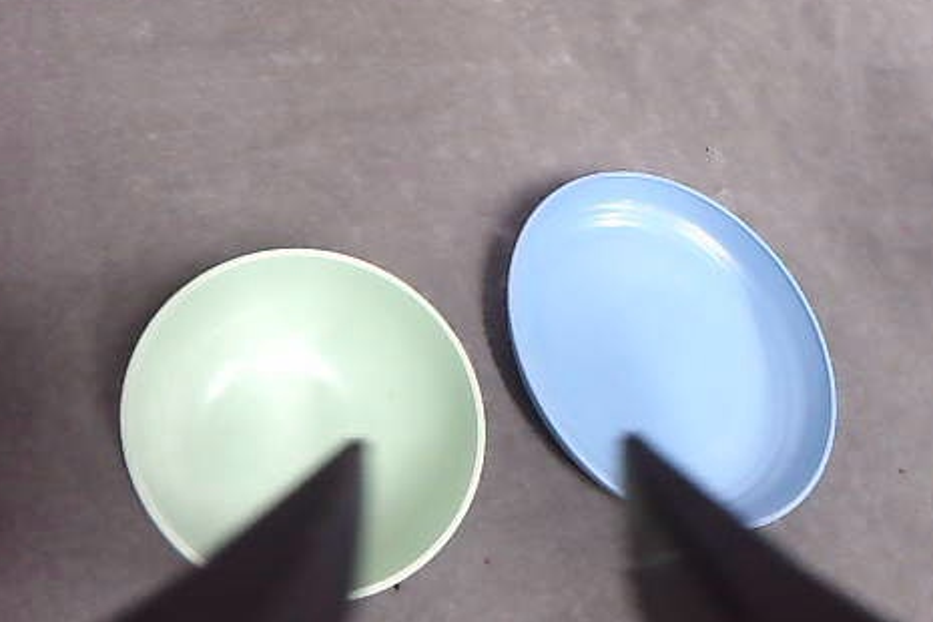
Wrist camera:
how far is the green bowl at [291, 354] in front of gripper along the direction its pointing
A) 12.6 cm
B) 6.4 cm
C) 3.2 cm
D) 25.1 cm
D)
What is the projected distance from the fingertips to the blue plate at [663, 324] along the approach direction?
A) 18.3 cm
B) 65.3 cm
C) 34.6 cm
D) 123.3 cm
C)
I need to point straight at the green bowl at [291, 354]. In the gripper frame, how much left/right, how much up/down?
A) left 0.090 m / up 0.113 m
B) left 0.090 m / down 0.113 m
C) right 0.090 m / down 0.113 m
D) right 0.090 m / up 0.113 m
B)
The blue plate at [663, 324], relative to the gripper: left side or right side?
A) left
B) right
B)
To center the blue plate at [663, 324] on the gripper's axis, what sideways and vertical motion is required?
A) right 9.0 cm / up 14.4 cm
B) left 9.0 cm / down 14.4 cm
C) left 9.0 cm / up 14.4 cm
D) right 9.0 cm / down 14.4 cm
D)
